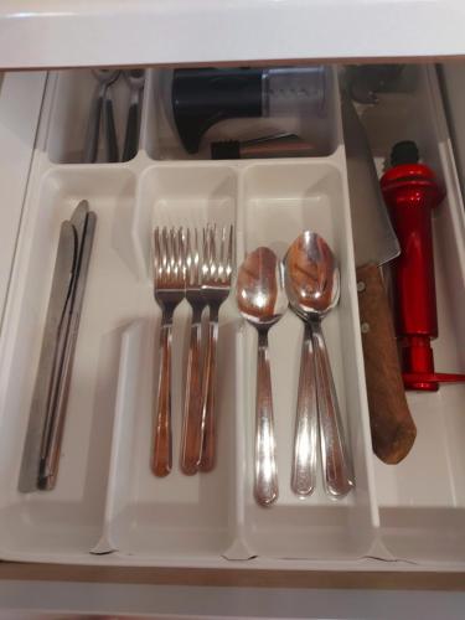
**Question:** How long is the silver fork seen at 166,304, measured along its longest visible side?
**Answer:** ~191 millimetres.

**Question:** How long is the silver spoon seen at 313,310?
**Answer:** ~199 millimetres.

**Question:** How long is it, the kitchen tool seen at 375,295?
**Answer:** ~272 millimetres.

